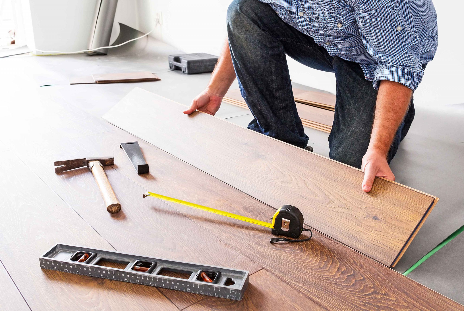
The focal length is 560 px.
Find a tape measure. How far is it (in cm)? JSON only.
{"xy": [278, 224], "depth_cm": 136.4}
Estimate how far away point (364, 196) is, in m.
1.382
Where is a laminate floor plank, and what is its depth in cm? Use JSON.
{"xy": [282, 176], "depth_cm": 153.3}
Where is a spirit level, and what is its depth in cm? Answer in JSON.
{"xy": [148, 271], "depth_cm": 121.4}
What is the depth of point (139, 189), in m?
1.579
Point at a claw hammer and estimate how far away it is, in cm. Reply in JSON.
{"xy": [97, 175], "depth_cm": 158.9}
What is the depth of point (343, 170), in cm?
145.0
